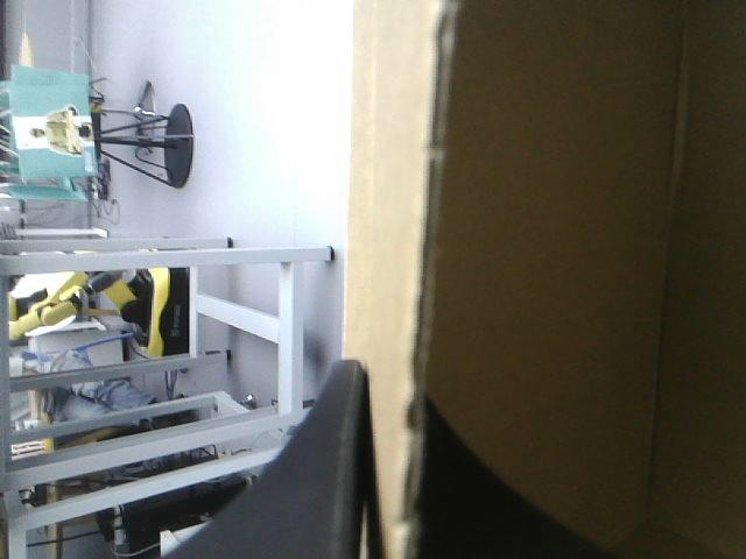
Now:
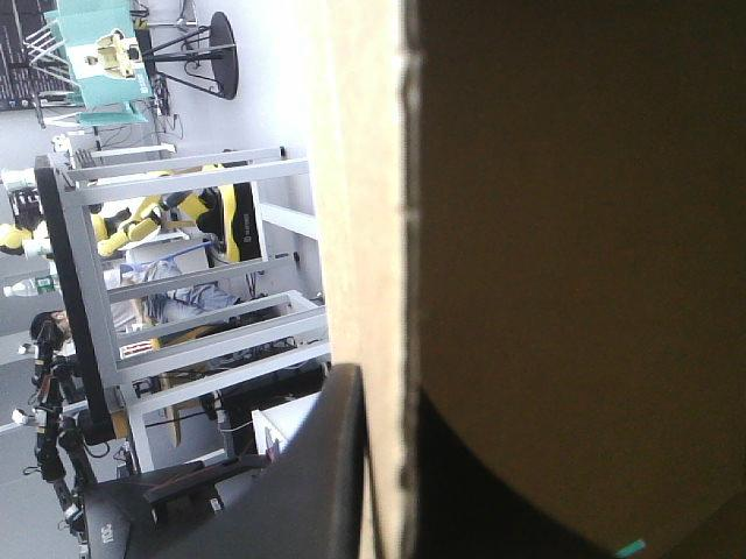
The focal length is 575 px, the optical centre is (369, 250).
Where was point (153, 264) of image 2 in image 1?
[61, 354]
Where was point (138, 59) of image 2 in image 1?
[88, 138]
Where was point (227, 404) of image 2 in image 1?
[129, 523]
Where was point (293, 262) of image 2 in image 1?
[224, 361]
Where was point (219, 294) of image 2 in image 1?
[133, 391]
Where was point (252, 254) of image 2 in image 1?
[178, 349]
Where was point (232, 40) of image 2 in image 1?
[190, 131]
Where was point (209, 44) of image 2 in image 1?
[164, 133]
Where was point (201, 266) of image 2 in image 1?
[115, 359]
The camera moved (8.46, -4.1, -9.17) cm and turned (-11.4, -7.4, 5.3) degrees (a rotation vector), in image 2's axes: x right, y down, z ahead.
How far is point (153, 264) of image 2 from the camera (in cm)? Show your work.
Match in image 1: (61, 354)
Lens distortion: small
With the camera's turn undone = (61, 354) rotated by (11.4, 7.4, -5.3) degrees = (161, 258)
Shift in x = 161 - 153 = 8 px, too small to triangulate
Estimated depth: about 344.6 cm
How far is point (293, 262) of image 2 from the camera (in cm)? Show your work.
Match in image 1: (224, 361)
Lens distortion: small
With the camera's turn undone = (224, 361) rotated by (11.4, 7.4, -5.3) degrees = (308, 253)
Shift in x = 308 - 293 = 15 px
Pixels from centre = 308 - 369 = -61 px
Depth = (focal length * move right - pixels from centre * move ahead) / shift = (575 * 8.46 - (-61) * (-9.17)) / 15 = (4864.5 - 559.37) / 15 = 4305.13 / 15 = 287.0 cm
